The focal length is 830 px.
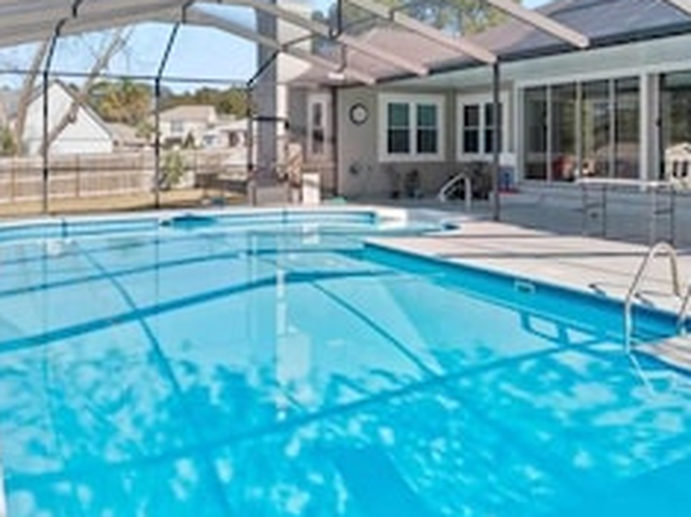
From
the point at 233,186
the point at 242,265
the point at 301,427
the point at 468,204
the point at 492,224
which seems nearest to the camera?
the point at 301,427

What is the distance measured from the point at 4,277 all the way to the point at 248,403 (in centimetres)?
558

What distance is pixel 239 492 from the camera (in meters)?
4.38

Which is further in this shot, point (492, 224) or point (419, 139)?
point (419, 139)

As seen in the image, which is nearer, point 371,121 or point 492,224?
point 492,224

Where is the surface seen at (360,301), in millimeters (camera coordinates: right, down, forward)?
(160, 418, 8817)

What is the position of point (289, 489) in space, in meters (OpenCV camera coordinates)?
(-0.29, 1.17, 4.44)

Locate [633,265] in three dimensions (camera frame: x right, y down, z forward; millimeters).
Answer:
(3161, 50, 9098)

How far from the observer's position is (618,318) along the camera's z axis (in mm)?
7287

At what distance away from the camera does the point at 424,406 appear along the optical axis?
565cm

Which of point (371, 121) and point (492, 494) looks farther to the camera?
point (371, 121)

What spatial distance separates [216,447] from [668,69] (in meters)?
11.5

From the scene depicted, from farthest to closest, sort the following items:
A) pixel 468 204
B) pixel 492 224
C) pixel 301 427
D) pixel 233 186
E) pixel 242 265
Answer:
pixel 233 186, pixel 468 204, pixel 492 224, pixel 242 265, pixel 301 427

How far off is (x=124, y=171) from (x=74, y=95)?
16.7 feet

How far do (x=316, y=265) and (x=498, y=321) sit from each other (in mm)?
3573

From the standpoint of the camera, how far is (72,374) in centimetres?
632

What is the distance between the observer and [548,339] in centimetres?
703

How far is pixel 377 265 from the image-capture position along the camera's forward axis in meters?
10.7

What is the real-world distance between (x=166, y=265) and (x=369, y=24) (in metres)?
7.77

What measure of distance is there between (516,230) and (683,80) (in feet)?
13.8

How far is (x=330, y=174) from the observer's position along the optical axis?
19.1 metres

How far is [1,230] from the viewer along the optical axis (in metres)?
13.2

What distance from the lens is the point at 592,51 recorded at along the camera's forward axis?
1192 centimetres
